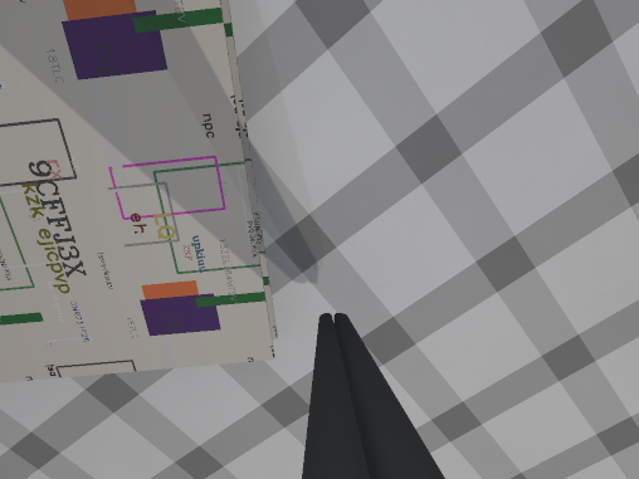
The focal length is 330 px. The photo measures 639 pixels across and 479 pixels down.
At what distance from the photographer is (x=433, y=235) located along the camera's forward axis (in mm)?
106

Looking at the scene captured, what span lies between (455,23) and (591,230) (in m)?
0.075

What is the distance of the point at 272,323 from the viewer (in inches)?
4.39

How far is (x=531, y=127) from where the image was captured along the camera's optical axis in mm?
97

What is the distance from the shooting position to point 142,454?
128 mm

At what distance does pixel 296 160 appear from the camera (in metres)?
0.097

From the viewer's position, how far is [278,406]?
4.85 inches

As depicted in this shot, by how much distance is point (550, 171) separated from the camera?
10.1cm

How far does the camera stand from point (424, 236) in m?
0.106

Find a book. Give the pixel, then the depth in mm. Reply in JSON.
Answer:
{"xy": [74, 162], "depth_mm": 83}

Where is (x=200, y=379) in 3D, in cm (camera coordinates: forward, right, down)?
(11.8, -4.3, 5.1)

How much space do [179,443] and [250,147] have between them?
0.380 ft

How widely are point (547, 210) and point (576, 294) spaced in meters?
0.032

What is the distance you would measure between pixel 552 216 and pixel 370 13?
8.0cm

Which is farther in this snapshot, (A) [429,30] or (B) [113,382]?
(B) [113,382]

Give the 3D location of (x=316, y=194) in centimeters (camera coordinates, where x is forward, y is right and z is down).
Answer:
(10.0, -0.1, -1.4)
